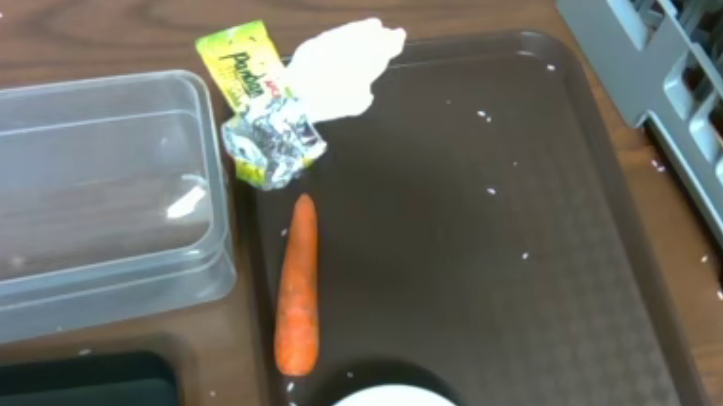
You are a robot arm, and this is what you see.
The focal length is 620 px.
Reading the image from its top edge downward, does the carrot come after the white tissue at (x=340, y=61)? yes
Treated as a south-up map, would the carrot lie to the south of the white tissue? no
